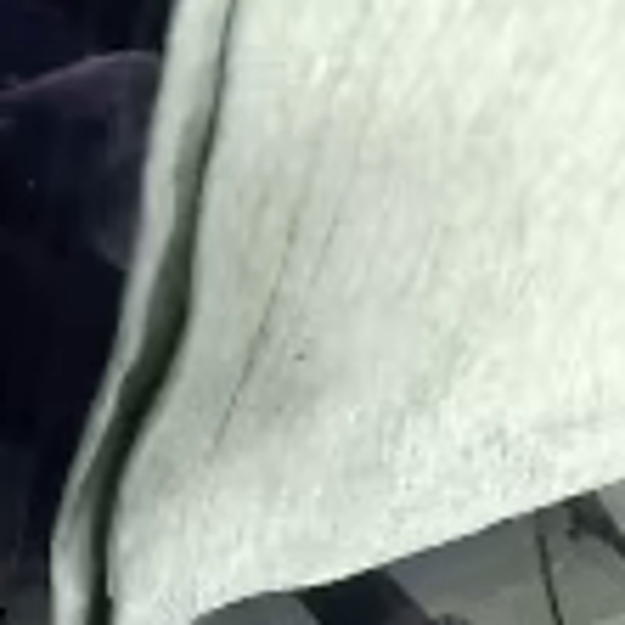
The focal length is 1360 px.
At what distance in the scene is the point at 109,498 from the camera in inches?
7.87

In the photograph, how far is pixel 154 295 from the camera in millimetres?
185

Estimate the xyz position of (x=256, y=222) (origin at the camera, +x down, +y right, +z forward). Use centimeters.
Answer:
(-1.2, -0.8, 18.6)

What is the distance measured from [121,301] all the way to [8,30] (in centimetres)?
4.6

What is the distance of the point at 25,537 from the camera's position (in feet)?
0.637

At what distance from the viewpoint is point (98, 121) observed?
165 mm

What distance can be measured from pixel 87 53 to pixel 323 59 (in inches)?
1.34

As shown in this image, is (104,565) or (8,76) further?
(104,565)

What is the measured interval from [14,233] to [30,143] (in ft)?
0.039

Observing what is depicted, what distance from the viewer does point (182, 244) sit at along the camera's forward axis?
0.183 m

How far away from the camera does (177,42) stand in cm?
16.4

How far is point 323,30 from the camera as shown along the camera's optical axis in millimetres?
175

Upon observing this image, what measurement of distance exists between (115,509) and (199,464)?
0.015m

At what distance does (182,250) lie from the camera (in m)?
0.184

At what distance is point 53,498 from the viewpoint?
194 mm

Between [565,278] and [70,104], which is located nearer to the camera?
[70,104]

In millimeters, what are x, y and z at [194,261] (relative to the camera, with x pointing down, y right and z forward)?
(-7, -16, 184)

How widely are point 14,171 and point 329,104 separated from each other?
0.045 m

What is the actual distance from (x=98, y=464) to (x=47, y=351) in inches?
0.98

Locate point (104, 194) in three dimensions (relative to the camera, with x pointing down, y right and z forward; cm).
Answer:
(-1.5, -2.6, 17.2)
